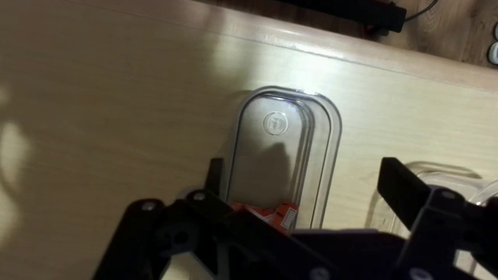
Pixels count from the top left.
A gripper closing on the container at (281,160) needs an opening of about 0.100 m.
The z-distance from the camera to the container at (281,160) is 0.268 m.
